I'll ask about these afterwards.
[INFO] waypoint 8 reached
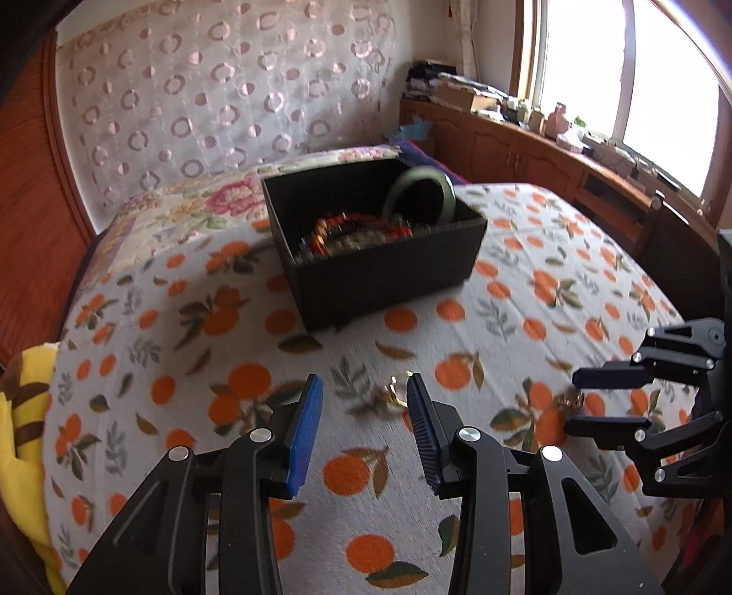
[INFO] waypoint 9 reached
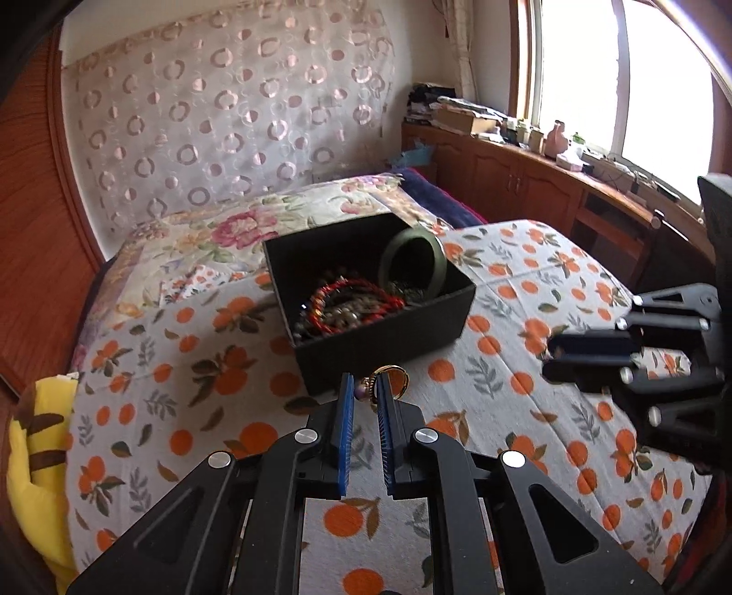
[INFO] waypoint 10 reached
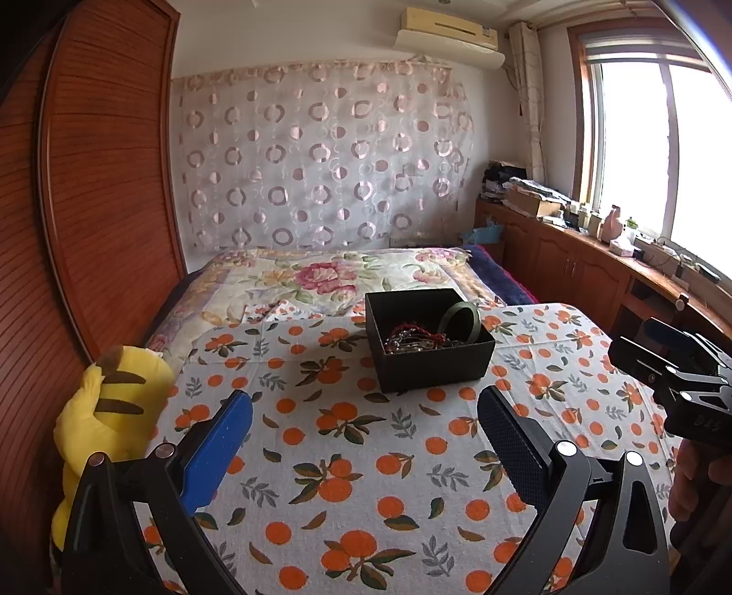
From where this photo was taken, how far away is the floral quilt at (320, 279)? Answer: around 117.9 cm
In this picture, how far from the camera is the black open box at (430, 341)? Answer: around 32.8 cm
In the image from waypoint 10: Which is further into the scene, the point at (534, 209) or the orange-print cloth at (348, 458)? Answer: the point at (534, 209)
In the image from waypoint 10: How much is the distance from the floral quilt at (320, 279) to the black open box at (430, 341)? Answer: around 90.8 cm
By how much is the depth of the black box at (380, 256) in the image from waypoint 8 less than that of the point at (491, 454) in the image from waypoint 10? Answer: 7.4 cm
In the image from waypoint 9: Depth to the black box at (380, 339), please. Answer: around 17.2 cm
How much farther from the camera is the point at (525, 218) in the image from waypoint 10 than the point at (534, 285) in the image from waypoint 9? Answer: 131.7 cm
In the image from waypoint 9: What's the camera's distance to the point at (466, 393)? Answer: around 18.5 cm
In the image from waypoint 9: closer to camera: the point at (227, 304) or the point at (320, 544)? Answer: the point at (320, 544)
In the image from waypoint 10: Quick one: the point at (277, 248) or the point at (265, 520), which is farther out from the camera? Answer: the point at (277, 248)
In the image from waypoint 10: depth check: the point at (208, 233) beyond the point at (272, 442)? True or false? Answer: true
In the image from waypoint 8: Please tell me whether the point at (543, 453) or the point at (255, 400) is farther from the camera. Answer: the point at (255, 400)
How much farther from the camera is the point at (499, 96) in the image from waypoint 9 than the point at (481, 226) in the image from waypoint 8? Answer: 120.0 cm
